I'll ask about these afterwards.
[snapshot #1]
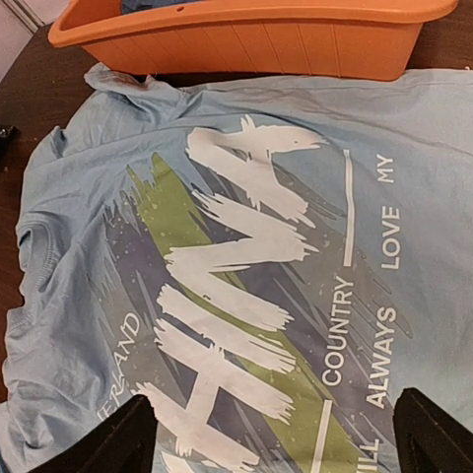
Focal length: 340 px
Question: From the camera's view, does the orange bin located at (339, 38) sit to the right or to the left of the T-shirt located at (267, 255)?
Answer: Right.

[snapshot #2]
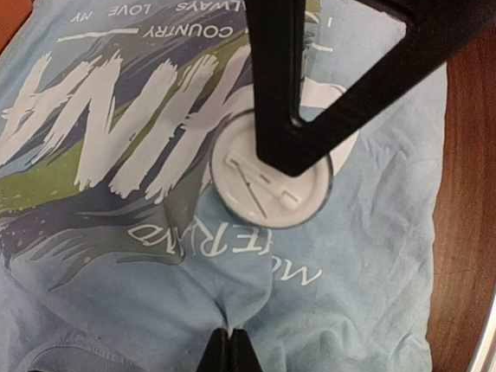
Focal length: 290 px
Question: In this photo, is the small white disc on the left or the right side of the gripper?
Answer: Right.

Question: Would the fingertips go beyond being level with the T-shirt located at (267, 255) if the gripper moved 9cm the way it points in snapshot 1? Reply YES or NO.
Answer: NO.

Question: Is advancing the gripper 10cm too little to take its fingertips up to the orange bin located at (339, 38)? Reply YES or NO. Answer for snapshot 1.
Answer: YES.

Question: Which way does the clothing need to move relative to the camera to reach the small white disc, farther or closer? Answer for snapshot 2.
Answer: Closer.

